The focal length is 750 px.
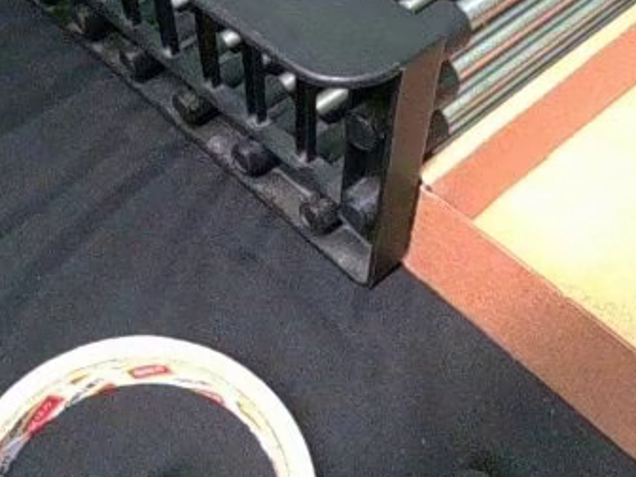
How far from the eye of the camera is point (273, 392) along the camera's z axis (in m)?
0.200

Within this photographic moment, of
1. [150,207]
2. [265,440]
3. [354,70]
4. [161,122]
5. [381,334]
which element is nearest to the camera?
[354,70]

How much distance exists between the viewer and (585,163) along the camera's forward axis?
24.9 centimetres

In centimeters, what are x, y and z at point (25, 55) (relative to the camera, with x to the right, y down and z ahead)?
(-11.4, -7.1, 28.5)

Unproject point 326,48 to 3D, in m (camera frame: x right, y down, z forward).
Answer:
(0.002, -0.038, 0.152)

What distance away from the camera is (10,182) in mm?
246

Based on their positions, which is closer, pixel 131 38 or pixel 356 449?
pixel 356 449

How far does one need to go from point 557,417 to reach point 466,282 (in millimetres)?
42

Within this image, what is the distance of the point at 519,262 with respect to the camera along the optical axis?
184mm

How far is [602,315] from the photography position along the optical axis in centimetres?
21.5

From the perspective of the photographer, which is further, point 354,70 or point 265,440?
point 265,440

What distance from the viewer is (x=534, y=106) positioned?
215mm

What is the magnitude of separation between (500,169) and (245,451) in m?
0.111

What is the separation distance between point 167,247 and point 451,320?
0.290 ft

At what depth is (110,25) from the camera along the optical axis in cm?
28.3

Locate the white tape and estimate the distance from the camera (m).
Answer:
(118,368), 0.195 m

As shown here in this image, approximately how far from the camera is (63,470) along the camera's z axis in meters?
0.186

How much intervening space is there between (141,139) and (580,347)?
158mm
